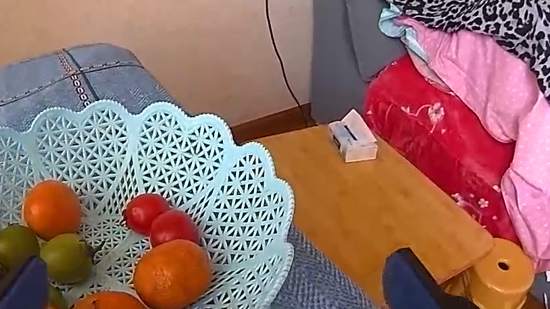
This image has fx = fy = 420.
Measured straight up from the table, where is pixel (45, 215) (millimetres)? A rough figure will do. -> 29 millimeters
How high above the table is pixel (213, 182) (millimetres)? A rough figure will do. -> 25 millimeters
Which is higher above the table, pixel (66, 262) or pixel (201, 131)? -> pixel (201, 131)
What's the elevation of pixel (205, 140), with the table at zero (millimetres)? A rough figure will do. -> 41 millimeters
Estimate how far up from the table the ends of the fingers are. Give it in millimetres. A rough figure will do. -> 87 millimeters
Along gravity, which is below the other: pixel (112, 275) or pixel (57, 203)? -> pixel (112, 275)
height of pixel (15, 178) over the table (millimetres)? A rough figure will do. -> 29 millimeters
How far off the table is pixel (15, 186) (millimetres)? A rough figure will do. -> 25 millimeters
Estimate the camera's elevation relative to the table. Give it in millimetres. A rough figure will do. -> 188 millimeters
